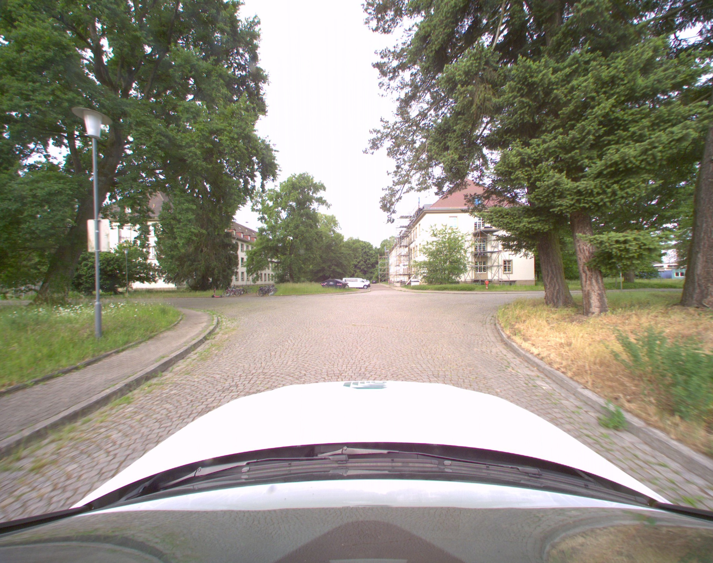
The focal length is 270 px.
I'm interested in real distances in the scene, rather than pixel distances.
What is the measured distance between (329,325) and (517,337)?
5399mm

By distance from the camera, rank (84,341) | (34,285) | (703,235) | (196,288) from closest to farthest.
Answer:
(84,341)
(703,235)
(34,285)
(196,288)

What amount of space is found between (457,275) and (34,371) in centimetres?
3646

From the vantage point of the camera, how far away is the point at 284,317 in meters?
11.4

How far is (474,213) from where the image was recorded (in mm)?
8521

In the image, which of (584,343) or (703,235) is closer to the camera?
(584,343)

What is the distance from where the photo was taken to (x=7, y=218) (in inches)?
461

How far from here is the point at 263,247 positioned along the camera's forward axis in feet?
157

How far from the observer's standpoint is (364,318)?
1034 centimetres

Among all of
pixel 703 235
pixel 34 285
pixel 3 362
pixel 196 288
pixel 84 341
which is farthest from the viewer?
pixel 196 288

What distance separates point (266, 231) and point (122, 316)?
4294 centimetres

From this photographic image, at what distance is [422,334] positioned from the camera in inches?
288

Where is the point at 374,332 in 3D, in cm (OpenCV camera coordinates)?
(37, 147, 760)

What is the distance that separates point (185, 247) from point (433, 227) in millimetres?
34750

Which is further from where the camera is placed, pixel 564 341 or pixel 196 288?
pixel 196 288

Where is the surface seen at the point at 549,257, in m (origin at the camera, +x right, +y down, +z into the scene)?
(6.49, -0.75, 9.22)

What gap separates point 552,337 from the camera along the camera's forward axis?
564 centimetres

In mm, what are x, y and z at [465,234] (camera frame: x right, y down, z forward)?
(13786, -5954, 35306)

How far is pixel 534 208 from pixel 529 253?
4.31 m

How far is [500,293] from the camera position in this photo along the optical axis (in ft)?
79.3

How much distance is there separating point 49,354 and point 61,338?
35.9 inches

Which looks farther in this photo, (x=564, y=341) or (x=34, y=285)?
(x=34, y=285)

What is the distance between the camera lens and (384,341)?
6.51m
